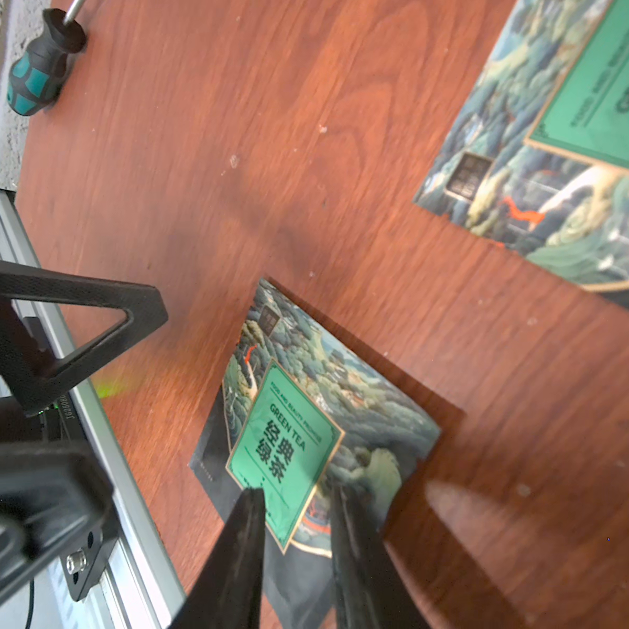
### What movement along the gripper's own three axes takes its tips to the teal screwdriver?
0.194 m to the left, 0.118 m up and 0.241 m forward, relative to the hand.

